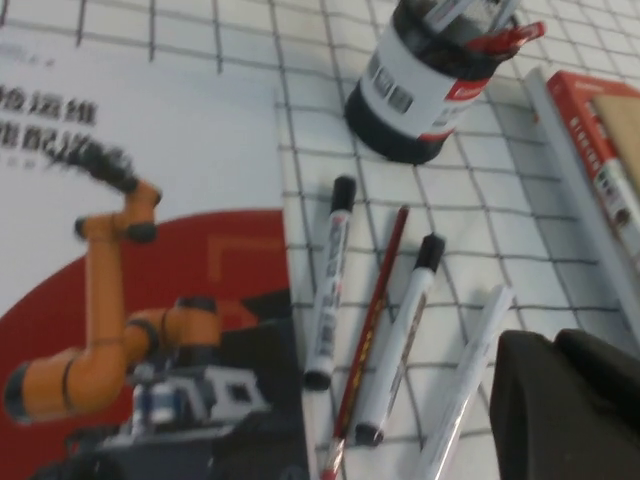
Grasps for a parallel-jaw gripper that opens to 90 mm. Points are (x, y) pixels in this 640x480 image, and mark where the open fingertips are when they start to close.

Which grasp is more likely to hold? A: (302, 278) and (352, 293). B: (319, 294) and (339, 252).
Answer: A

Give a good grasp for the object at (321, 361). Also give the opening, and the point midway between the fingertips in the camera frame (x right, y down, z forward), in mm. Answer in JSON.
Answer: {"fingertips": [[302, 263], [356, 280]], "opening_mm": 35, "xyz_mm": [10, 15, 365]}

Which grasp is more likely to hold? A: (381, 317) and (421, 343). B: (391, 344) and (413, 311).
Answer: A

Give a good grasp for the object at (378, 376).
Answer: [[375, 316], [427, 344]]

